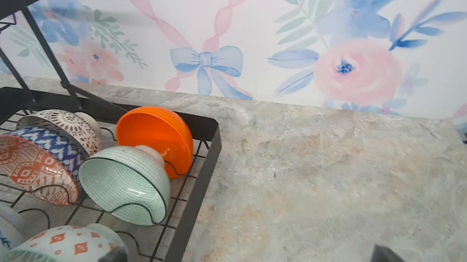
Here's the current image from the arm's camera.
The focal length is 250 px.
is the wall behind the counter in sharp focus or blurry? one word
Blurry
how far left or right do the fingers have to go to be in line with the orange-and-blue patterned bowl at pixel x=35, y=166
Left: 0.307 metres
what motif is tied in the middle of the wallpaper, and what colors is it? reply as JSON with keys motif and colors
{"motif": "ribbon bow", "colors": ["blue", "pink"]}
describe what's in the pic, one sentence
A dark wire rack holding several colourful bowls sits at the left of a marbled stone-look countertop, with floral wallpaper behind it.
